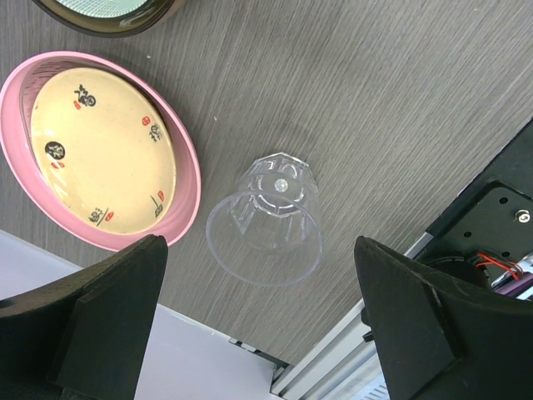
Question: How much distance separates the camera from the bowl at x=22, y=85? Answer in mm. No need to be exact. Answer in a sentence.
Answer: The bowl at x=22, y=85 sits about 274 mm away.

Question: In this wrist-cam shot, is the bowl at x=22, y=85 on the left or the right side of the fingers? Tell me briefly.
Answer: My answer: left.

